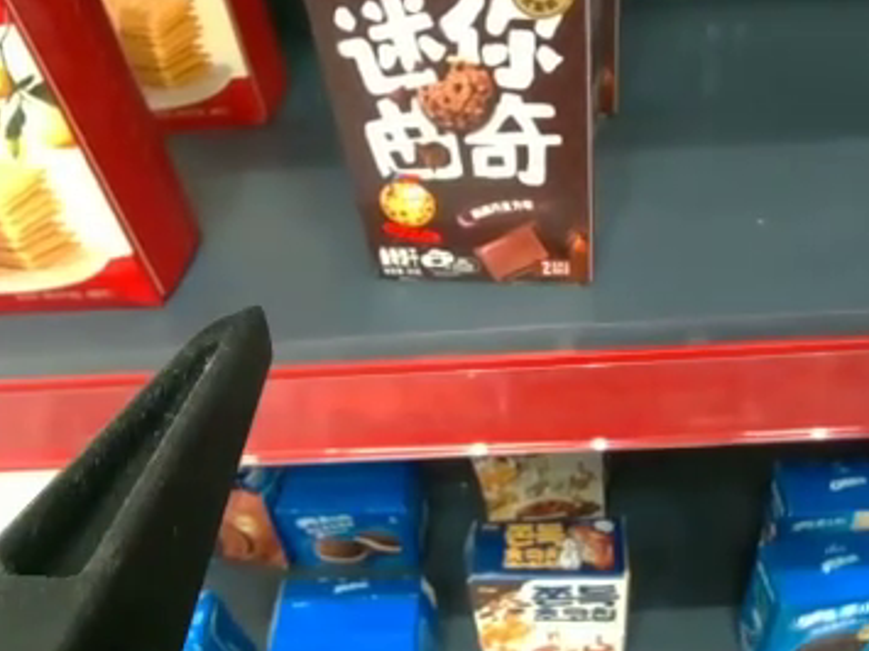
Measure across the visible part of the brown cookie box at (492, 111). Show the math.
Actual span: about 8.6 cm
Endpoints: (334, 111), (596, 111)
Span in pixels = 596 - 334 = 262 px
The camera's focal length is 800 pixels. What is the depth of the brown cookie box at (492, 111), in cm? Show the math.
Depth = focal length * actual span / span in pixels = 800 * 8.6 / 262 = 26.3 cm
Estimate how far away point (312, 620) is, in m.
0.555
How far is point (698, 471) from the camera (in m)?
0.694
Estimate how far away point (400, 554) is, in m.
0.647
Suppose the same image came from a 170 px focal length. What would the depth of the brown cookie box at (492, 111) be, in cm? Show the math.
Depth = focal length * actual span / span in pixels = 170 * 8.6 / 262 = 5.6 cm
